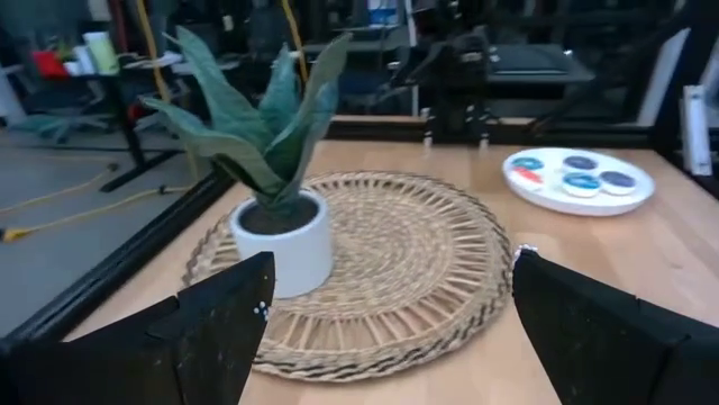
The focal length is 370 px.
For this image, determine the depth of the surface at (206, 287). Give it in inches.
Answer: 3.0in
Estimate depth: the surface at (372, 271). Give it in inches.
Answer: 15.7in
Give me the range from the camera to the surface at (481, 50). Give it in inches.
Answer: 20.4in
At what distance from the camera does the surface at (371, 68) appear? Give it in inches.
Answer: 42.5in
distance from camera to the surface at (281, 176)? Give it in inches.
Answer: 12.8in
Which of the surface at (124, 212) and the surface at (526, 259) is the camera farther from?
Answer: the surface at (124, 212)
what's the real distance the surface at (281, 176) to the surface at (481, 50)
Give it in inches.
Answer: 14.4in
